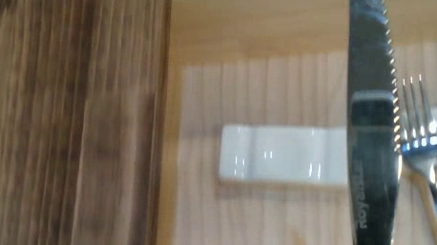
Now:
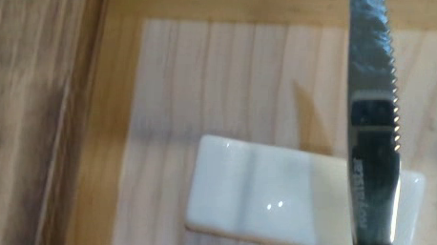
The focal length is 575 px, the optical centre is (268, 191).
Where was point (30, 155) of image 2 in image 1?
[142, 127]
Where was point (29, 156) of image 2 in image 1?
[141, 127]
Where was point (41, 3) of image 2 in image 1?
[138, 56]
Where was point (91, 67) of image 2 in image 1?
[164, 84]
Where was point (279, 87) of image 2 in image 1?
[266, 95]
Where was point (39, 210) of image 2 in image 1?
[150, 151]
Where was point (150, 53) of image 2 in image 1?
[187, 87]
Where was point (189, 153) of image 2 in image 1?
[217, 141]
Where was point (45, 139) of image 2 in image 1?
[148, 119]
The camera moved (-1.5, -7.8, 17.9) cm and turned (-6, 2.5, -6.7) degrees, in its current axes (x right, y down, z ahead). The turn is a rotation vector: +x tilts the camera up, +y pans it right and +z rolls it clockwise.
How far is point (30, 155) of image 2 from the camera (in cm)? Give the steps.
In image 1: (142, 127)
Lens distortion: small
Without the rotation = (142, 127) rotated by (6, -2.5, 6.7) degrees = (125, 48)
Disparity in y = 48 − 155 = -107 px
Pixels from centre = 48 − 191 = -143 px
Depth = (focal length × move down − pixels from centre × move ahead) ÷ disparity = (575 × (-7.8) − (-143) × 17.9) ÷ (-107) = (-4485 − (-2559.7)) ÷ (-107) = -1925.3 ÷ (-107) = 18.0 cm
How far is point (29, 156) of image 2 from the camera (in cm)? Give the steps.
In image 1: (141, 127)
Lens distortion: small
Without the rotation = (141, 127) rotated by (6, -2.5, 6.7) degrees = (124, 48)
Disparity in y = 48 − 156 = -108 px
Pixels from centre = 48 − 191 = -143 px
Depth = (focal length × move down − pixels from centre × move ahead) ÷ disparity = (575 × (-7.8) − (-143) × 17.9) ÷ (-108) = (-4485 − (-2559.7)) ÷ (-108) = -1925.3 ÷ (-108) = 17.8 cm
